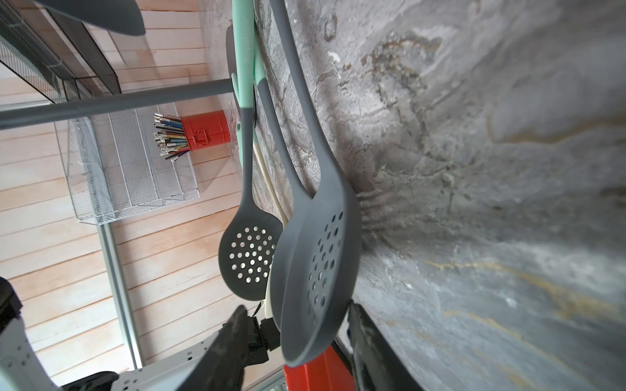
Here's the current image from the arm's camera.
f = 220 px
The point at (63, 288) — depth?
A) 25.3 inches
B) 39.1 inches
C) 94.0 inches
D) 60.7 inches
Answer: A) 25.3 inches
which one is more distant the point at (144, 144) or the point at (522, 89)
A) the point at (144, 144)
B) the point at (522, 89)
Answer: A) the point at (144, 144)
Could you estimate how far the point at (287, 166) is from the camera?
A) 5.4 inches
B) 8.4 inches
C) 3.5 inches
D) 2.3 inches
Answer: B) 8.4 inches
I want to know how far the point at (213, 317) is from the camera.
A) 29.1 inches
B) 13.9 inches
Answer: A) 29.1 inches
From this vantage point, how far off is the point at (402, 100)?
A) 3.8 inches
B) 1.8 inches
Answer: A) 3.8 inches
